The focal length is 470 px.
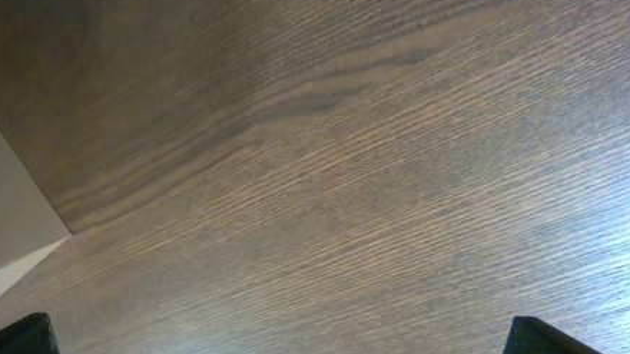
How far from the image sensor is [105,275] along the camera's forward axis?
299 millimetres

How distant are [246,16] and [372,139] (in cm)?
9.3

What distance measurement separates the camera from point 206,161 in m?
0.265

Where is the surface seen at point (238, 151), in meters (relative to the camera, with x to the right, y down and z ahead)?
(-0.044, -0.015, 0.260)

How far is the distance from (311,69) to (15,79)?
0.196 meters

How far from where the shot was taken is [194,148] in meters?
0.266

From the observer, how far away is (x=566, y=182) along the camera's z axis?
0.227m

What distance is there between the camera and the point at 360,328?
0.266 meters

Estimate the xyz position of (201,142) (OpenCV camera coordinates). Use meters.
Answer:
(-0.066, -0.020, 0.264)

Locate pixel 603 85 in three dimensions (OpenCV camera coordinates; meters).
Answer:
(0.129, -0.041, 0.215)

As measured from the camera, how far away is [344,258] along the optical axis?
25.9cm

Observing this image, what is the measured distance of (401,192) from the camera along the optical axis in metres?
0.245

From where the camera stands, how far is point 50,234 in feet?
0.935

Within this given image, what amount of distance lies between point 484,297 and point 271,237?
0.117 m

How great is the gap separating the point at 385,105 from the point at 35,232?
0.223m

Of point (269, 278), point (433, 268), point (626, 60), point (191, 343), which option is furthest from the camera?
point (191, 343)

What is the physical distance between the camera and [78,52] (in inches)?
10.64

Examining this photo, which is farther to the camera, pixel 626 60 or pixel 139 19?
pixel 139 19

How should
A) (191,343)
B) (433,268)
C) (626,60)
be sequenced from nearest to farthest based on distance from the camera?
(626,60) → (433,268) → (191,343)

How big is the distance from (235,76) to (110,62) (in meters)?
0.080

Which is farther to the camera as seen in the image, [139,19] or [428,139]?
[139,19]

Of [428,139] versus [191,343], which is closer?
[428,139]

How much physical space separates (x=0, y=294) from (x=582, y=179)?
357mm
